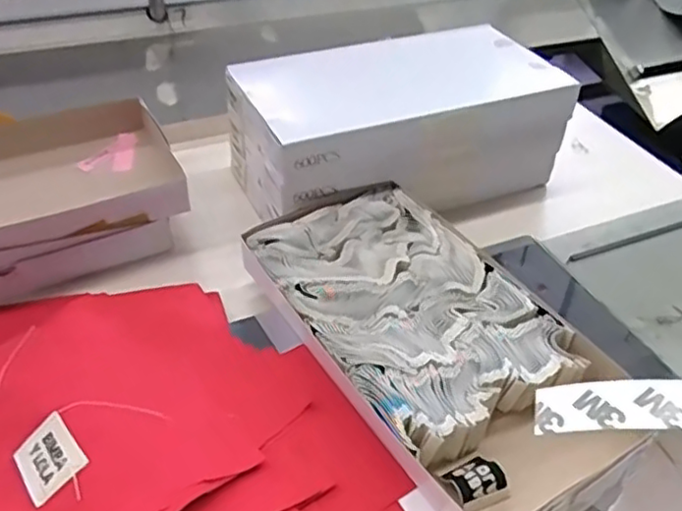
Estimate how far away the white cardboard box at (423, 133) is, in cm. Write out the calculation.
Opposite edges: (231, 151), (579, 96)
Physical span ≈ 35.8 cm
Span in the image = √((579 − 231)² + (151 − 96)²) = 352 px
Focal length ≈ 660 px
Depth = focal length × physical span / span in the image = 660 × 35.8 / 352 = 67.1 cm
